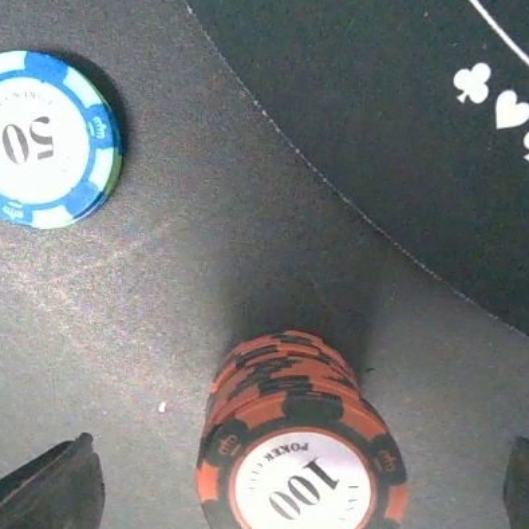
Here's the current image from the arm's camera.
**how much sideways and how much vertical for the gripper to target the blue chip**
63 mm left, 49 mm up.

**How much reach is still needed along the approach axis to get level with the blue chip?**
51 mm.

